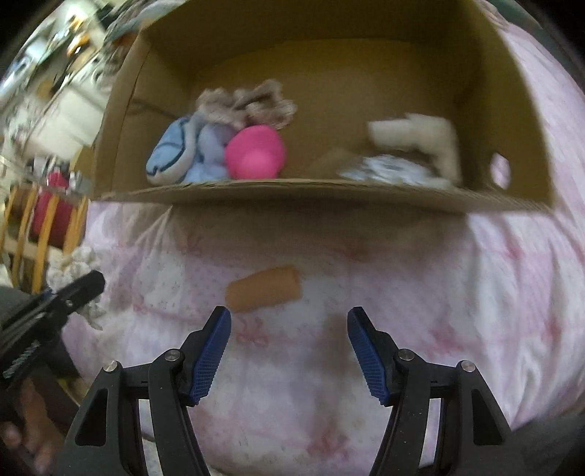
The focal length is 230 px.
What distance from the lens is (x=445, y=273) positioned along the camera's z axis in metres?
0.121

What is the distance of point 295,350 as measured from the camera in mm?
138

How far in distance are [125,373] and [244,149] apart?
150mm

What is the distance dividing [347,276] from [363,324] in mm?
48

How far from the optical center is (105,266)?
21.0 centimetres

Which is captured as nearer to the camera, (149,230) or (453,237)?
(453,237)

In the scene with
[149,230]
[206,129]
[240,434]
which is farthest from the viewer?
[149,230]

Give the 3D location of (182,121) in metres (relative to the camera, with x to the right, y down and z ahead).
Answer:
(-0.089, -0.109, 0.147)

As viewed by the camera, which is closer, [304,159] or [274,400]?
[274,400]

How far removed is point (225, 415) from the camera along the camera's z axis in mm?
124

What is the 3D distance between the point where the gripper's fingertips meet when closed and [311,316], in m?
0.018

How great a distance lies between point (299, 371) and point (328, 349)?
2.4 cm

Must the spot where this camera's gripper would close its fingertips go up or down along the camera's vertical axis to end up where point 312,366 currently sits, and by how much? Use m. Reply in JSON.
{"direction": "down", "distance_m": 0.035}

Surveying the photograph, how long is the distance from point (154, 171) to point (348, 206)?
0.148 m

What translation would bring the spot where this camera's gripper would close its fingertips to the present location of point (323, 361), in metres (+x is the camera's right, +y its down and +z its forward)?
(0.020, 0.031, 0.000)

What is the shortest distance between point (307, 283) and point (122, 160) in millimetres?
184

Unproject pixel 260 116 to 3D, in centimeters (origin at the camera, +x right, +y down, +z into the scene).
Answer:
(-2.5, -11.1, 15.7)

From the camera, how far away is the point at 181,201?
0.170m

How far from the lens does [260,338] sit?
0.146 meters

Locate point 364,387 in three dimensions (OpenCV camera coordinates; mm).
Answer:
(45, 82, 115)

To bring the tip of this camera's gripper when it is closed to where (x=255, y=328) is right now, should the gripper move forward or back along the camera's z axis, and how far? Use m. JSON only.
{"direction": "forward", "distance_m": 0.021}

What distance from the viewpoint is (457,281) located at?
116 mm

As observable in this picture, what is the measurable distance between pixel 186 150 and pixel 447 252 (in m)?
0.201

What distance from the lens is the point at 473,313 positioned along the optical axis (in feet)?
0.343

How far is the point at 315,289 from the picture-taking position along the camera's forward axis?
0.146m

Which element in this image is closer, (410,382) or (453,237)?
(410,382)

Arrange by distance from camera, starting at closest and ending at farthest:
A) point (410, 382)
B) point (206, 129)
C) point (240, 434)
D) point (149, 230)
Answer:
1. point (410, 382)
2. point (240, 434)
3. point (206, 129)
4. point (149, 230)
